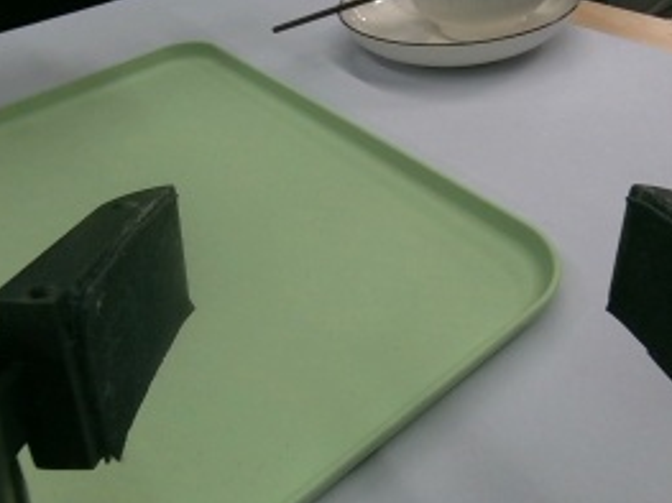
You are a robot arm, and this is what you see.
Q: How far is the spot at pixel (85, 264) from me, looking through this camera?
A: ~74 millimetres
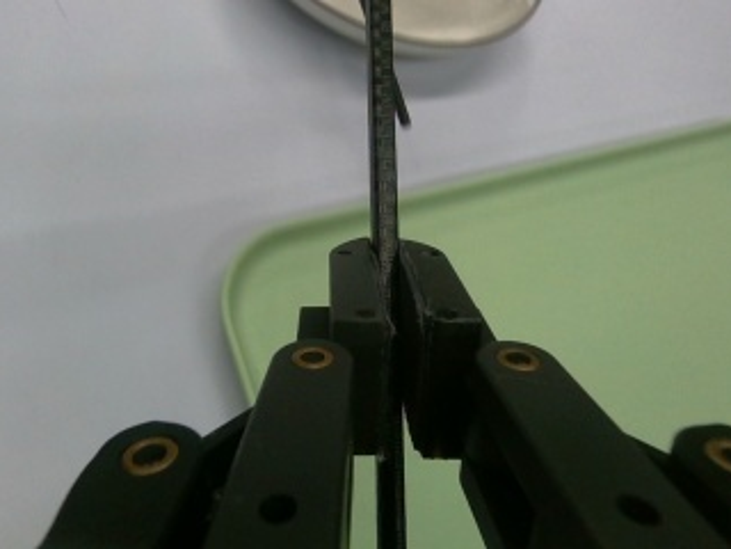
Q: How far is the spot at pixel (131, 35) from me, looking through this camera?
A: ~221 millimetres
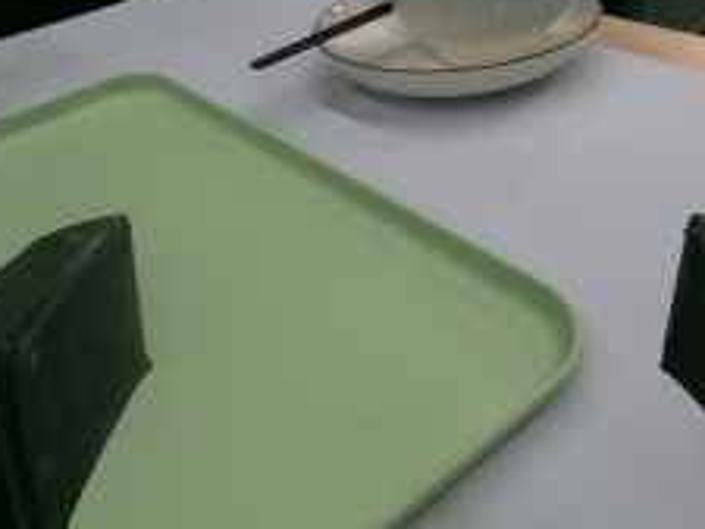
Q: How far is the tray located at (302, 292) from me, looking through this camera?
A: ~280 millimetres
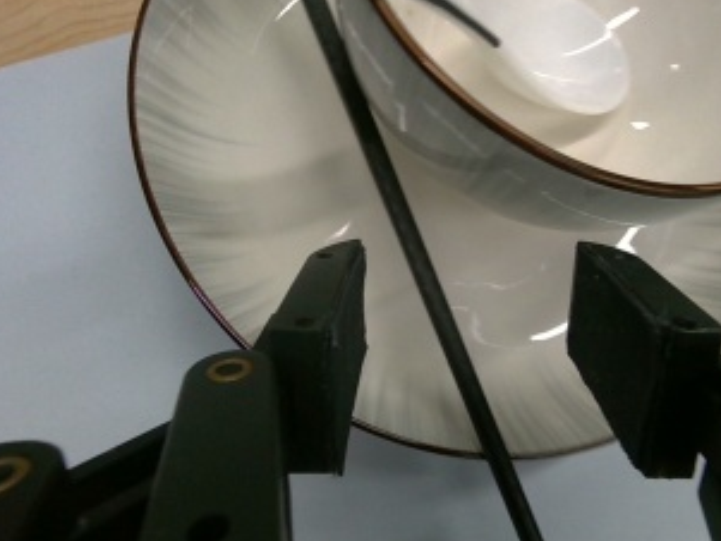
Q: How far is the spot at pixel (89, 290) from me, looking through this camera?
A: ~144 millimetres
